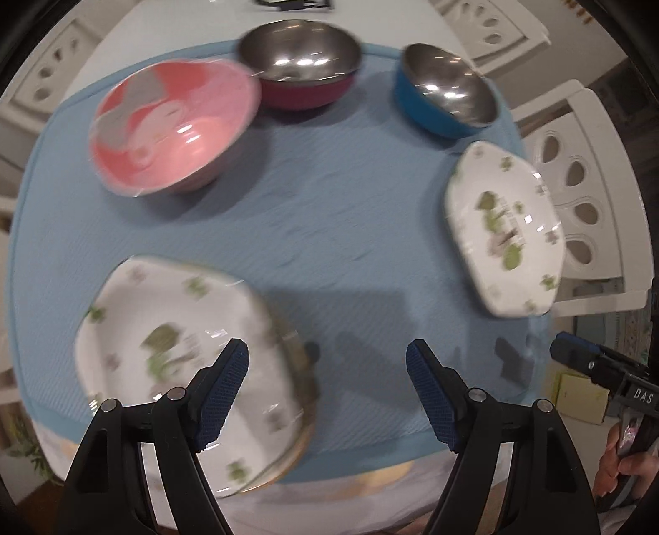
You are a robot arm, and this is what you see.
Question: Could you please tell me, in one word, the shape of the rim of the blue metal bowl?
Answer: Round

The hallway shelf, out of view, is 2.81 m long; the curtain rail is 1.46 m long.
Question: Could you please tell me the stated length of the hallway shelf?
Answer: 2.81 m

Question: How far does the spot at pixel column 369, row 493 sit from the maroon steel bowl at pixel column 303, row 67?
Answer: About 0.421 m.

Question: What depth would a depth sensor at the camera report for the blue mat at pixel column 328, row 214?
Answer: About 0.198 m.

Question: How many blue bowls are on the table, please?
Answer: One blue bowl

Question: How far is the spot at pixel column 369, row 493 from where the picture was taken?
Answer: About 0.175 m.

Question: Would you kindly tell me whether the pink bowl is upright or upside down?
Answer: The pink bowl is upright.

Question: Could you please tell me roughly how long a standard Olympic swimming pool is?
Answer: A standard Olympic swimming pool is 50 metres long.

